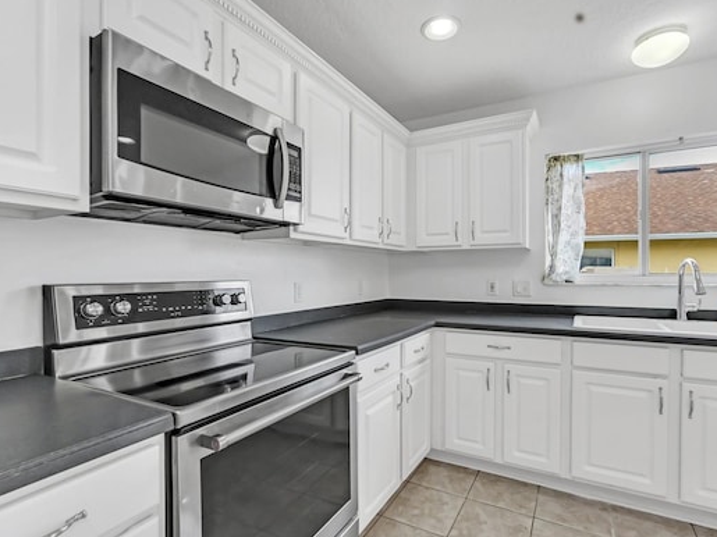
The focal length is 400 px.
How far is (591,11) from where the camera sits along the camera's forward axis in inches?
73.9

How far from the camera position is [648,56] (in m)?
2.05

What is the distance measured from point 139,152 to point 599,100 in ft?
8.88

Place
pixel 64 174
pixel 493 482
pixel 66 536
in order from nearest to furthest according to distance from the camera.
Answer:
pixel 66 536, pixel 64 174, pixel 493 482

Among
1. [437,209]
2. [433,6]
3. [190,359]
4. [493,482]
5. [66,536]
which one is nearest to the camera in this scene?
[66,536]

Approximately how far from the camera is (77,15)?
3.51 ft

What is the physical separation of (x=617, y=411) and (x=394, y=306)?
1.70 metres

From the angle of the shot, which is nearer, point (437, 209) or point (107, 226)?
point (107, 226)

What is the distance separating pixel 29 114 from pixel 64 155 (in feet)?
0.34

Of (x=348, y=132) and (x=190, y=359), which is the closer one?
(x=190, y=359)

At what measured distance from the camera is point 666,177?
2.47 metres

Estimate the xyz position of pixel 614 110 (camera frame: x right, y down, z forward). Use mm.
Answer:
(1646, -1011, 2530)

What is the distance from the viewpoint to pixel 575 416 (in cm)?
203

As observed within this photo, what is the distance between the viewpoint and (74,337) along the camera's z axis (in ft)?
4.16

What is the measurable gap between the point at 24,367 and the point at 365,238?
1.58 metres

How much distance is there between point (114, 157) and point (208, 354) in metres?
0.78

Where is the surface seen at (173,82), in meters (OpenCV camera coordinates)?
(-0.55, -0.55, 1.23)

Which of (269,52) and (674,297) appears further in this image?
(674,297)

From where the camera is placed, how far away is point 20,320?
48.0 inches

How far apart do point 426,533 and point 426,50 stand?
2.45 metres

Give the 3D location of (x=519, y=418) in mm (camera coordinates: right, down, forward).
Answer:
(896, 828, 2169)

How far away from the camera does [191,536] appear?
95 cm

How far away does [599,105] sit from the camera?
257 centimetres
